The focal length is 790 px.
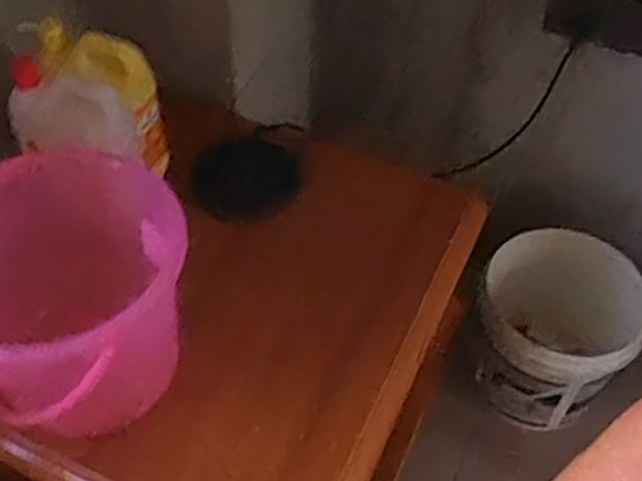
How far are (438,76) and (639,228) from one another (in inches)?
18.86

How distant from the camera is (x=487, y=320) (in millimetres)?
1170

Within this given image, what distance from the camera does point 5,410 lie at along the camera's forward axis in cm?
73.7

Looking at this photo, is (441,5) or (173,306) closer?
(173,306)

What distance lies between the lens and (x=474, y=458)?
1.378 meters

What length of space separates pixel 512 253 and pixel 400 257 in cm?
30.9

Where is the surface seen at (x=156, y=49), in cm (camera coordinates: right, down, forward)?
(-23.3, -27.0, 111.7)

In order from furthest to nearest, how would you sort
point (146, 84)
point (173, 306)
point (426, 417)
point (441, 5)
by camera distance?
point (426, 417) → point (441, 5) → point (146, 84) → point (173, 306)

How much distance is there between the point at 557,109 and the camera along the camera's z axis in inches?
48.23

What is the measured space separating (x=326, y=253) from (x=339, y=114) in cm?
41.8

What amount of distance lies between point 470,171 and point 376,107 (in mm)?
209

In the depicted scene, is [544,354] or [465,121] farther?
[465,121]

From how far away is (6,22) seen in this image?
109.7cm

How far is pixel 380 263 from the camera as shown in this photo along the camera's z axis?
3.735ft

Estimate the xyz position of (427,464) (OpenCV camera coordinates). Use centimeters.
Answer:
(18.6, 38.9, 137.8)

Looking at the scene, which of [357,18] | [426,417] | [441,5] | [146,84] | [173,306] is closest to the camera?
[173,306]

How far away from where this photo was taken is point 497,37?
1.146m

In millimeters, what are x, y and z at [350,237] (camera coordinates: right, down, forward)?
(42, -4, 1142)

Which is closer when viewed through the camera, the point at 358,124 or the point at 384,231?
the point at 384,231

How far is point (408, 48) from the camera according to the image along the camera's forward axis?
1.216 m

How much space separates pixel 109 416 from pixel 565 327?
0.906 metres

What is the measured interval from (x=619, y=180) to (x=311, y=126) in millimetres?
543

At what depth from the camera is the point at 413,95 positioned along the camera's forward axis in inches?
52.98
